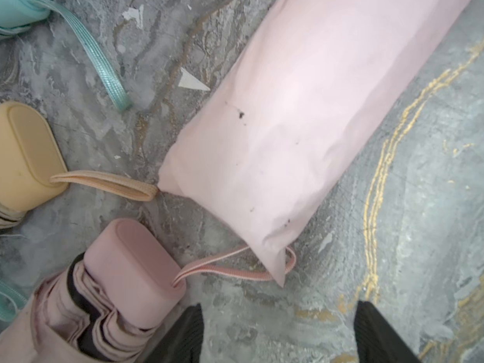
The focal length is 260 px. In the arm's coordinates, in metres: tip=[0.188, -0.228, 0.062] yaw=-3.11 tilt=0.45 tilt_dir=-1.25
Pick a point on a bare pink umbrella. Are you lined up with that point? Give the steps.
Bare pink umbrella: at (94, 311)
Spot straight below the gripper: (291, 260)
Gap right in the image: about -0.096 m
Gap up in the image: about -0.017 m
Image right, in the arm's axes = (cos(yaw), sin(yaw)) = (cos(-3.11), sin(-3.11)) = (-1.000, -0.032)
Image up, in the arm's axes = (-sin(yaw), cos(yaw)) = (0.032, -1.000)
Move = gap right * image right + gap up * image up = -0.096 * (-1.000, -0.032) + (-0.017) * (0.032, -1.000) = (0.095, 0.020) m
Target = tip + move = (0.188, -0.228) + (0.095, 0.020) = (0.283, -0.208) m
Distance to move = sqrt(0.095^2 + 0.020^2) = 0.097 m
Lined up (within 0.02 m)? 0.097 >= 0.02, so no
